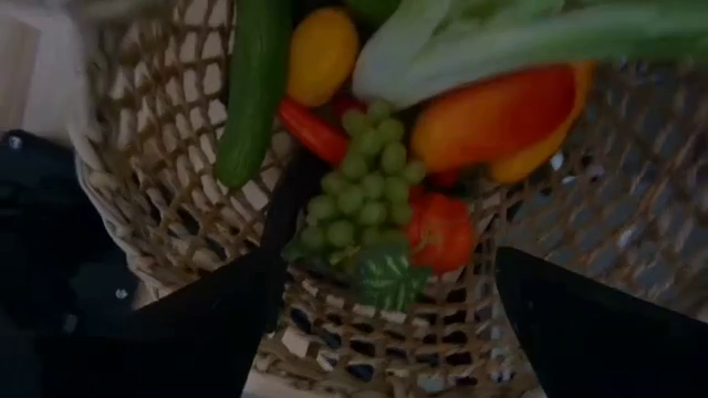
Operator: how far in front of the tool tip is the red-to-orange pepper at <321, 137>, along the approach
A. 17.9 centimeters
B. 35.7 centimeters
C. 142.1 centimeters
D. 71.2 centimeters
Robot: A
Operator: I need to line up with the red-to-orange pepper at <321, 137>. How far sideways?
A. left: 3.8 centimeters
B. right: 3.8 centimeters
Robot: A
